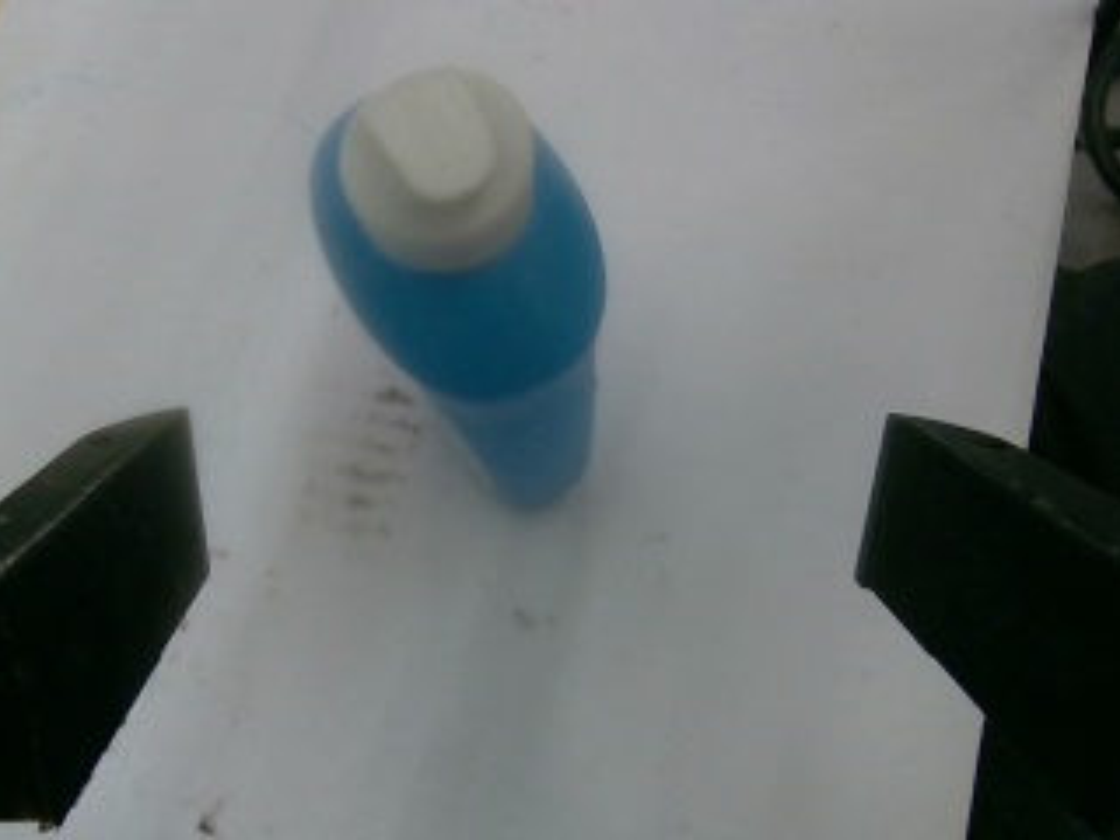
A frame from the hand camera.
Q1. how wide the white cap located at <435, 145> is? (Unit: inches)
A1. About 1.2 inches.

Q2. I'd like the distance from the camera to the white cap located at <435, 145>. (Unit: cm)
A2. I'd say 11.6 centimetres.

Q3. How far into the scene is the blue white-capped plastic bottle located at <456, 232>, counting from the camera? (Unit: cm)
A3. The blue white-capped plastic bottle located at <456, 232> sits about 11.9 centimetres away.

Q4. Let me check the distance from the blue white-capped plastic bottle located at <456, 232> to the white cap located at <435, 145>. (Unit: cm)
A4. Looks like 1.3 centimetres.

